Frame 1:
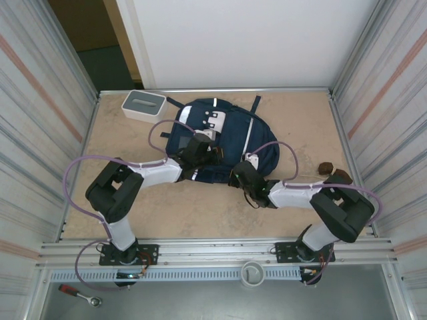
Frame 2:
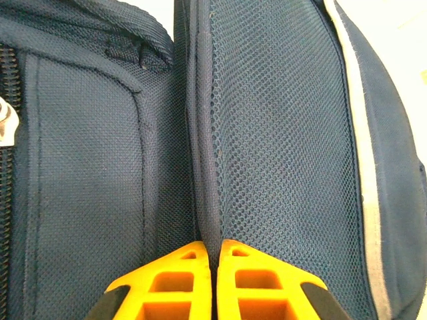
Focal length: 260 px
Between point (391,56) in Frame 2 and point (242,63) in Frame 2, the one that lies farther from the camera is point (391,56) in Frame 2.
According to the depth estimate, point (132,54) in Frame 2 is 0.108 metres from the camera.
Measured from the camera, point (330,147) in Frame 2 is 0.133 metres away.
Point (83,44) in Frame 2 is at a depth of 0.101 metres.
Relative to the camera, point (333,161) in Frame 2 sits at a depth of 0.132 metres.
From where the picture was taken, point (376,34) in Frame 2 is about 0.430 metres away.
